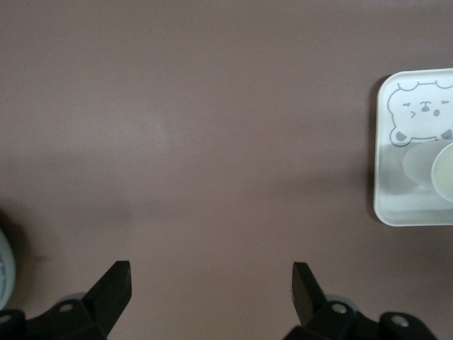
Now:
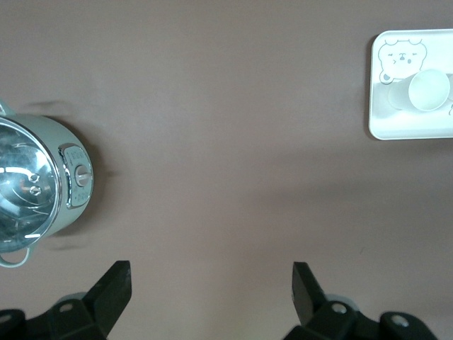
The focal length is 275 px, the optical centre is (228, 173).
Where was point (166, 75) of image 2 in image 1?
[97, 137]
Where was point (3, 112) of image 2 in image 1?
out of view
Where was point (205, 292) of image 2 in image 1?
out of view
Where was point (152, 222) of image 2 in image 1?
hidden
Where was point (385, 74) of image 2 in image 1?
[399, 132]
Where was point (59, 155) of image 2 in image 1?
out of view
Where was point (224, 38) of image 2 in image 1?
[167, 88]
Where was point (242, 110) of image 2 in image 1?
[195, 181]
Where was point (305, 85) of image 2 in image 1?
[280, 148]
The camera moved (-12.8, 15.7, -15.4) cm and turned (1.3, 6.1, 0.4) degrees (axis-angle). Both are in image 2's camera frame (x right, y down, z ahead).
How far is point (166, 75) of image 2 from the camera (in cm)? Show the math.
In image 1: (97, 137)
Lens distortion: small
Corrected for the turn = (97, 137) rotated by (-1.3, -6.1, -0.4) degrees = (59, 142)
Shift in x = 59 - 166 = -107 px
Pixels from centre = 59 - 228 = -169 px
Depth = (focal length * move right - pixels from centre * move ahead) / shift = (275 * (-12.8) - (-169) * (-15.4)) / (-107) = (-3520 - 2602.6) / (-107) = -6122.6 / (-107) = 57.2 cm
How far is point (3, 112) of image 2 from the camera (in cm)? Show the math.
In image 1: out of view, so can't triangulate
Depth by eye ≈ 46.0 cm
